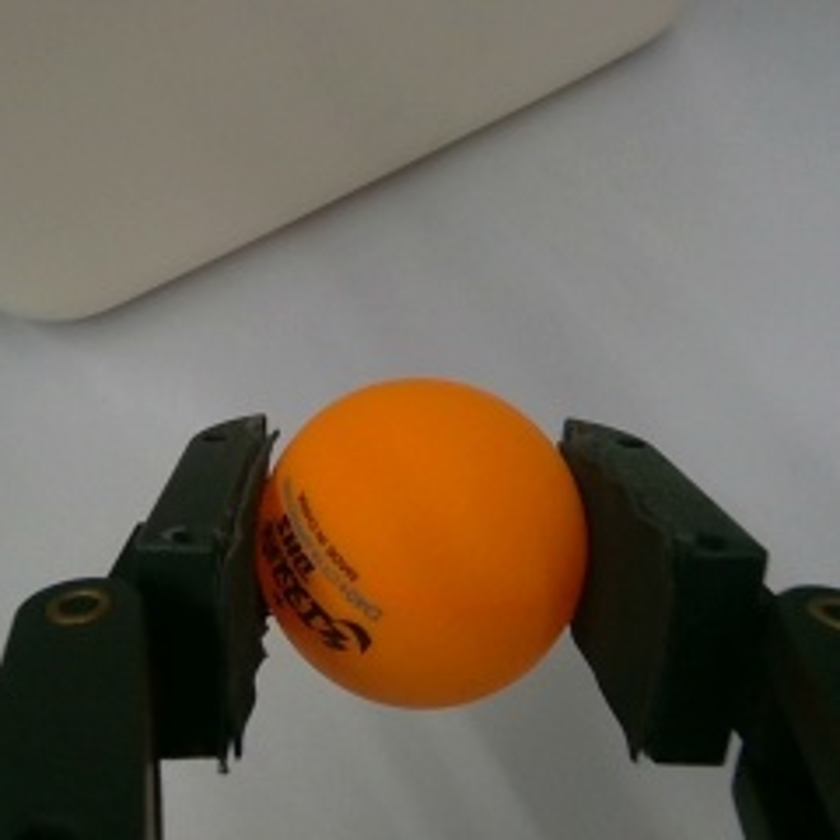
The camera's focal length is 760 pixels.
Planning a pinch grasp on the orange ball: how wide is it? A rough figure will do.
36 millimetres

